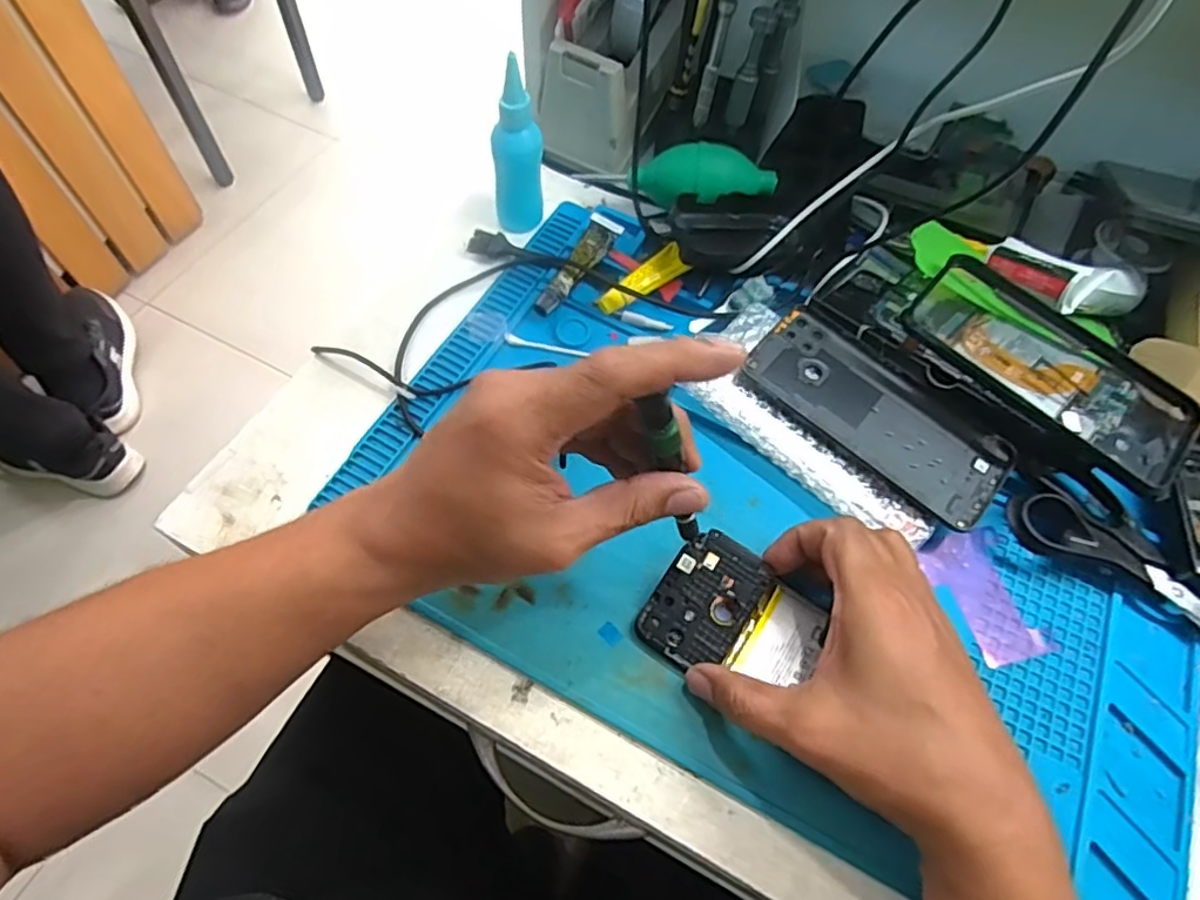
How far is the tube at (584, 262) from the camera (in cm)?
46.4
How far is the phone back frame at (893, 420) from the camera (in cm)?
41.4
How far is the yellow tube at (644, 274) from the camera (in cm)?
46.2
